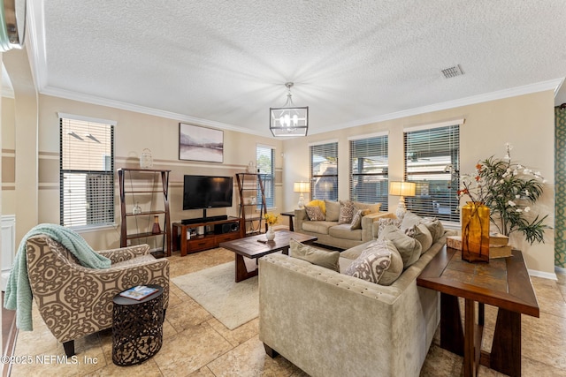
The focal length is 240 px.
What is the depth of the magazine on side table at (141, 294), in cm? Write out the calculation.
Edge pixels: (119, 295), (158, 289)
Physical size ≈ 32.4 cm
Size in pixels = √((158 - 119)² + (295 - 289)²) = 39 px
Distance from the camera = focal length × physical size / size in pixels = 240 × 32.4 / 39 = 199.4 cm
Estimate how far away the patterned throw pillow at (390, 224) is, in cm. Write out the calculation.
Edge pixels: (377, 228), (399, 228)
Physical size ≈ 30.0 cm
Size in pixels = 399 - 377 = 22 px
Distance from the camera = focal length × physical size / size in pixels = 240 × 30.0 / 22 = 327.3 cm
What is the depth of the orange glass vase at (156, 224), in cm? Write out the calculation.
Edge pixels: (156, 215), (156, 234)
Physical size ≈ 32.8 cm
Size in pixels = 234 - 215 = 19 px
Distance from the camera = focal length × physical size / size in pixels = 240 × 32.8 / 19 = 414.3 cm
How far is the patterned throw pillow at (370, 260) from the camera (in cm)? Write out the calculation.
Edge pixels: (385, 241), (360, 279)
Physical size ≈ 29.5 cm
Size in pixels = √((385 - 360)² + (279 - 241)²) = 45 px
Distance from the camera = focal length × physical size / size in pixels = 240 × 29.5 / 45 = 157.3 cm
